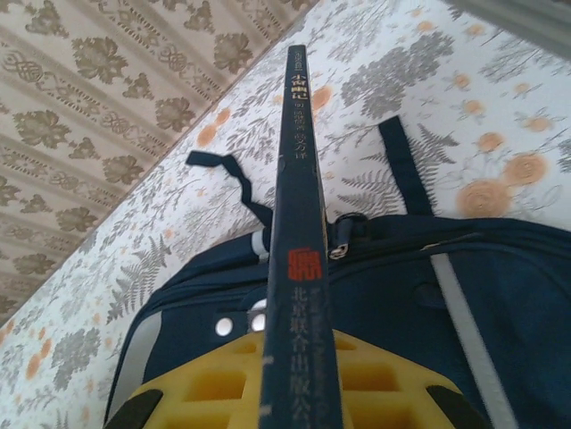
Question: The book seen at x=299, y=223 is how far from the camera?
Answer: approximately 7.3cm

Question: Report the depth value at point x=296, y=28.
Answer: approximately 52.8cm

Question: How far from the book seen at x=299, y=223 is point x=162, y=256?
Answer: approximately 47.7cm

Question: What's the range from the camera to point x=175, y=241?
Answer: approximately 50.5cm

